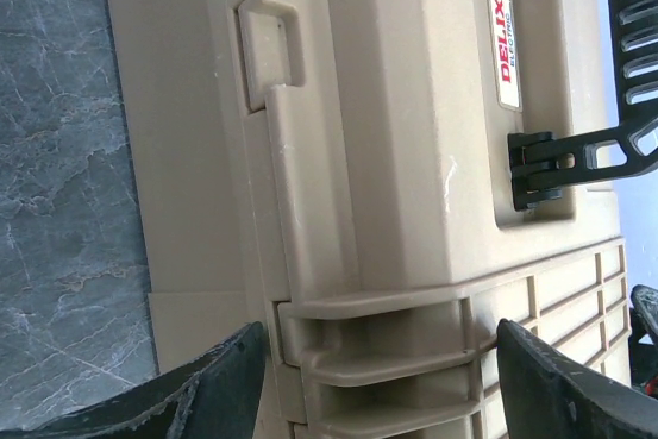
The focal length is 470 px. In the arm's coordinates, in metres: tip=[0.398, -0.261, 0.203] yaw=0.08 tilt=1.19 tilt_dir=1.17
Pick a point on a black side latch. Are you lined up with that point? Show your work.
Black side latch: at (646, 16)
Where the gripper would land, going straight down: (381, 335)
Gap right in the picture ≈ 0.081 m
Gap up in the picture ≈ 0.121 m
Picture right, in the arm's axes = (cos(yaw), sin(yaw)) = (cos(0.08), sin(0.08)) = (0.997, 0.080)
Picture up, in the arm's axes = (-sin(yaw), cos(yaw)) = (-0.080, 0.997)
Move = gap right × picture right + gap up × picture up = 0.081 × (0.997, 0.080) + 0.121 × (-0.080, 0.997) = (0.071, 0.127) m
Goal = tip + move = (0.398, -0.261) + (0.071, 0.127) = (0.469, -0.134) m
Distance to move = √(0.071² + 0.127²) = 0.145 m
Lined up (within 0.02 m)? 0.145 ≥ 0.02, so no
